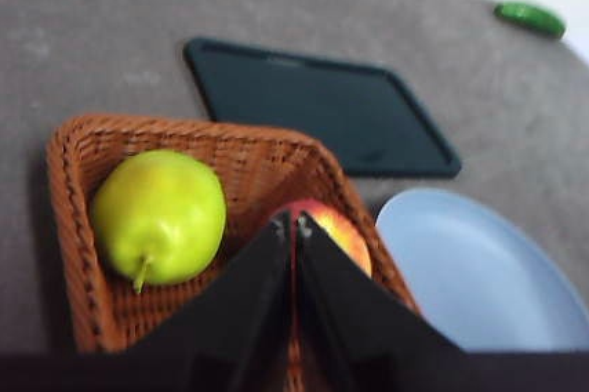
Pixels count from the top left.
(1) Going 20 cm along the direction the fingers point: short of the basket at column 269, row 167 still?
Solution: yes
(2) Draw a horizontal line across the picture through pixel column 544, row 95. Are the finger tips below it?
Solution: Yes.
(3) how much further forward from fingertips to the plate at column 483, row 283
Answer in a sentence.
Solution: I'd say 32.1 cm.
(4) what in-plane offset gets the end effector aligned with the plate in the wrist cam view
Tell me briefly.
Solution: 15.7 cm right and 24.8 cm down.
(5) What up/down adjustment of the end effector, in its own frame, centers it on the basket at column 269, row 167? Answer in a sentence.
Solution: It's 12.2 cm down.
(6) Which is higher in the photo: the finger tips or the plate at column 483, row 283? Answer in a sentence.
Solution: The finger tips are higher in the photo.
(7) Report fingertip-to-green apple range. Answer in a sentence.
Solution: Distance is 19.2 cm.
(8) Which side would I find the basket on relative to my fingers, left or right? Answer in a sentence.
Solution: That's left.
